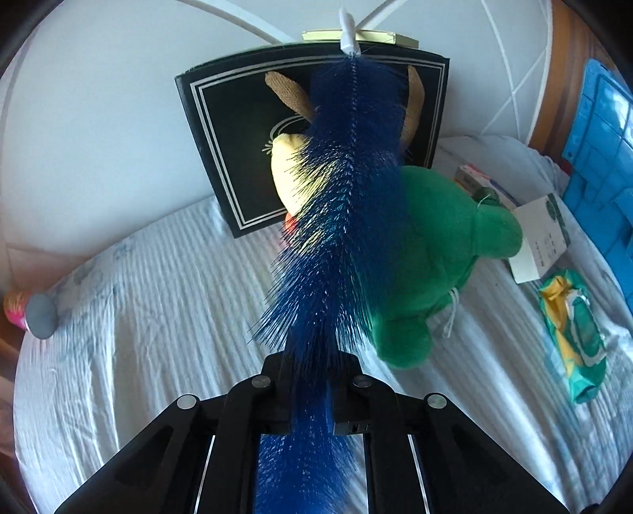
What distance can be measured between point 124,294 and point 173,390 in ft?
0.465

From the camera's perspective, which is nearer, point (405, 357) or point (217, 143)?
point (405, 357)

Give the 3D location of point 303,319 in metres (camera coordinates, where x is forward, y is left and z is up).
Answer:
(0.102, 0.004, -0.021)

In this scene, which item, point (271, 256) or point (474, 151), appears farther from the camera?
point (474, 151)

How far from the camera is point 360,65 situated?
4.88 inches

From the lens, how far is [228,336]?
19.4 centimetres

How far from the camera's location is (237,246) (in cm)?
25.2

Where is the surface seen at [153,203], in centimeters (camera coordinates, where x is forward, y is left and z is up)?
(29.1, 23.0, 9.8)

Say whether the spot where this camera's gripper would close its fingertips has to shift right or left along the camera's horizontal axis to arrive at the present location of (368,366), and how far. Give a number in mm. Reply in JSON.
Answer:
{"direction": "right", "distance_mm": 43}

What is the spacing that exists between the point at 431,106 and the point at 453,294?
0.223 m

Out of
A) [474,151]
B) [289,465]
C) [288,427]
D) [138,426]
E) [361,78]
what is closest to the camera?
[288,427]

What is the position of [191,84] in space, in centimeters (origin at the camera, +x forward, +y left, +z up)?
(12.2, 8.7, 13.5)

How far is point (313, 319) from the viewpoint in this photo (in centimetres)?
10.2

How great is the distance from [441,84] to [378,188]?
22.2cm

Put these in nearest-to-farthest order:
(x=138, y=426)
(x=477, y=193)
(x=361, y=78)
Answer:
(x=361, y=78) < (x=138, y=426) < (x=477, y=193)

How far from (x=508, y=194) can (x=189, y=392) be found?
1.455 feet

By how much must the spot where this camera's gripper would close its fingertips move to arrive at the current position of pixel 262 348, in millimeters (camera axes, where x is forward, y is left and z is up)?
(57, 40, -28)

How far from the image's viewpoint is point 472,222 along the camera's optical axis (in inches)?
4.87

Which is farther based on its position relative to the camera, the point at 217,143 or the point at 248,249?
the point at 248,249

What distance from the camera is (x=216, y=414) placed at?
0.066 m

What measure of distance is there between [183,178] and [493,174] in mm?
499

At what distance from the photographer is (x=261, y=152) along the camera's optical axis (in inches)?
7.61

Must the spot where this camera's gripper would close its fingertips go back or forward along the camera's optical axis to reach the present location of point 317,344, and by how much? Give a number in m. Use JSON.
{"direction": "back", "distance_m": 0.033}

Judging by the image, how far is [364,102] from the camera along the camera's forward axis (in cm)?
11.9

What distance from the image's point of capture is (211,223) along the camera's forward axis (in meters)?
0.277

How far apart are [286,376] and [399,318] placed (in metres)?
0.088

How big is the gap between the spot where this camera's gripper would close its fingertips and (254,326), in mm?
85
